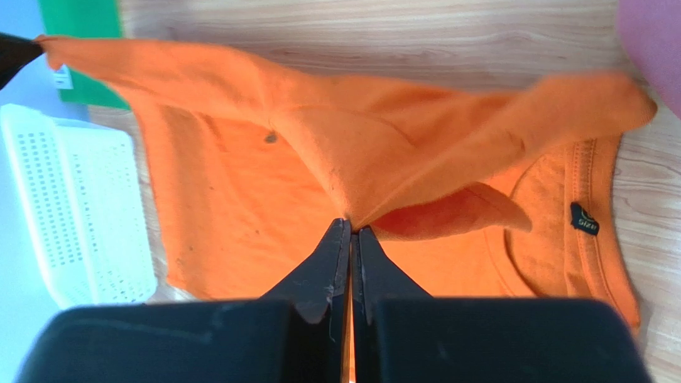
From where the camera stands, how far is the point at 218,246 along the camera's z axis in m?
0.544

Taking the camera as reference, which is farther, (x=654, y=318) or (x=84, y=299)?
(x=84, y=299)

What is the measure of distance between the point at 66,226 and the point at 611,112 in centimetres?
85.0

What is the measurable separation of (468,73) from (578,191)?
107mm

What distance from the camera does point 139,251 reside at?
0.650 metres

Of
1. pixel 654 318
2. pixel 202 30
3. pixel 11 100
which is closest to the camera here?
pixel 654 318

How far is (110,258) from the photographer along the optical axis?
0.598 metres

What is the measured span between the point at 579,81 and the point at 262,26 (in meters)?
0.290

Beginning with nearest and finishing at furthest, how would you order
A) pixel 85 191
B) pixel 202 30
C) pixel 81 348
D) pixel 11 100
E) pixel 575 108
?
pixel 81 348 → pixel 575 108 → pixel 202 30 → pixel 85 191 → pixel 11 100

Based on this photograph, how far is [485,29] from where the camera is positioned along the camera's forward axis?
0.263 meters

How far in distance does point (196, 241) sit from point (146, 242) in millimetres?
142

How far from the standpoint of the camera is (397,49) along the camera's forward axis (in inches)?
12.08

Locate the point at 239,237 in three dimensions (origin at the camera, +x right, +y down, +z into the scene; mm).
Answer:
(-124, 57, 509)

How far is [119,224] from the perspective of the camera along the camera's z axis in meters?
0.611

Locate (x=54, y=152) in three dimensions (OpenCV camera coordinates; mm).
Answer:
(-494, -68, 711)

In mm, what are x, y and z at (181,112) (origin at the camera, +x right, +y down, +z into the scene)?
(-200, -100, 513)

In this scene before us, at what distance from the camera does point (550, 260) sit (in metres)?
0.277

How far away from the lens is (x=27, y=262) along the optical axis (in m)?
0.741

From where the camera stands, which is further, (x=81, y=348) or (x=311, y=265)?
(x=311, y=265)

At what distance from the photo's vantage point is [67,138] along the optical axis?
20.50 inches

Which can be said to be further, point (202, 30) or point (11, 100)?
point (11, 100)

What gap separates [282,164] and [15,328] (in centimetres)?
67.5

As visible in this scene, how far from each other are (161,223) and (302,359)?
0.640 metres
